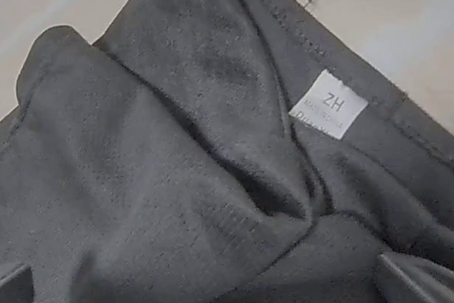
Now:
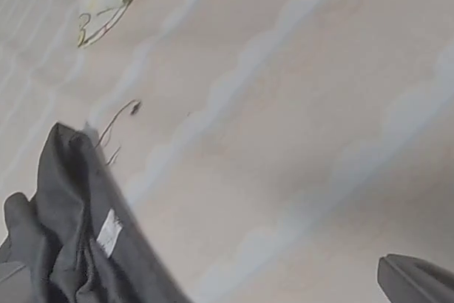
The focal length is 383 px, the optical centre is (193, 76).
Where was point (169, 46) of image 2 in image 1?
out of view
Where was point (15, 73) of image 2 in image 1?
out of view
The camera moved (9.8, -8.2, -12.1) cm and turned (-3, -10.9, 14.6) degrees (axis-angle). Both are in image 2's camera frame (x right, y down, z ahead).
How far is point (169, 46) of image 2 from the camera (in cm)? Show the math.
Match in image 1: out of view, so can't triangulate
Depth ≈ 24.9 cm
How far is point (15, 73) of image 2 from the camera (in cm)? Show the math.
Match in image 1: out of view, so can't triangulate
Depth ≈ 46.8 cm
